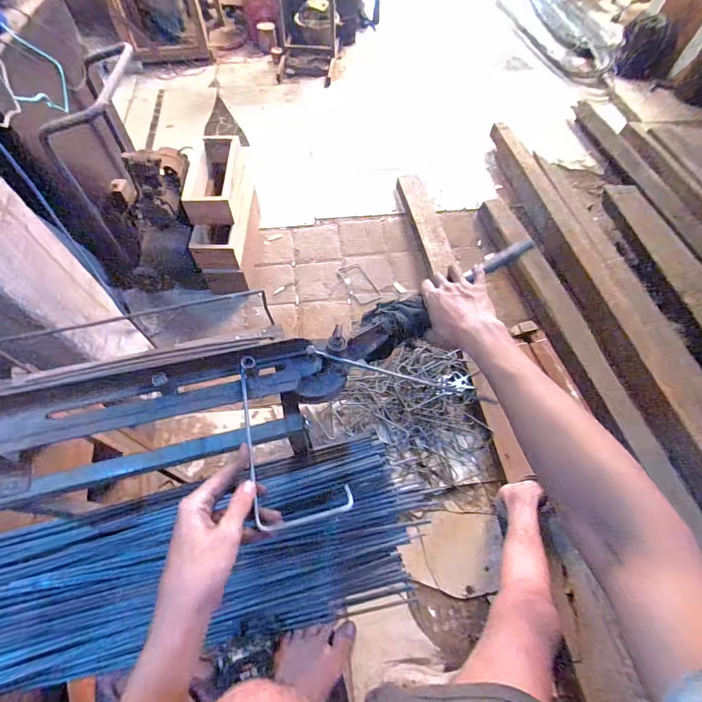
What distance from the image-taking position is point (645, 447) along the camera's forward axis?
127.2cm

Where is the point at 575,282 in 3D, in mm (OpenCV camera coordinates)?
(955, -292, 1560)

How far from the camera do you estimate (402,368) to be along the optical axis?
126.6 centimetres

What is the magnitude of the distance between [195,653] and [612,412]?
138.5cm

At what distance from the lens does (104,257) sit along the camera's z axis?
131.7 centimetres

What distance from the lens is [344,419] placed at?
4.022 ft

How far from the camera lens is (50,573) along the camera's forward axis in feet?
1.72

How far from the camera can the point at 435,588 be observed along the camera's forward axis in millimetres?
1021

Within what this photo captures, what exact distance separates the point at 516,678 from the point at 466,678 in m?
0.07

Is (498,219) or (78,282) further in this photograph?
(498,219)

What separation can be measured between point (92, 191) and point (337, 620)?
1.51 m

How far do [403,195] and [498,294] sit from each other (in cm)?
63.3

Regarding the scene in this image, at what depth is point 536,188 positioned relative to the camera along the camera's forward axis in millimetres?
1679

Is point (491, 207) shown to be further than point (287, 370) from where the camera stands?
Yes

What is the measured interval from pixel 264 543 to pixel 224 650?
127 mm

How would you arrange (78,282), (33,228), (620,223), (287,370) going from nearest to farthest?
(287,370), (33,228), (78,282), (620,223)

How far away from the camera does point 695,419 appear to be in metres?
1.31

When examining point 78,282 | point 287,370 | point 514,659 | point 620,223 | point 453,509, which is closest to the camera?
point 287,370

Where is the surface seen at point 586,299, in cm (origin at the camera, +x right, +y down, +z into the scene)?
(97.3, -21.1, 151.3)

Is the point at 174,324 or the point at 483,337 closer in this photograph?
the point at 483,337

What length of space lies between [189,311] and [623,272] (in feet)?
5.57

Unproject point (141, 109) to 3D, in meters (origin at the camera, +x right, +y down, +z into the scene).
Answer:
(-1.186, -1.370, 2.080)

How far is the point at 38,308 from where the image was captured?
745 millimetres
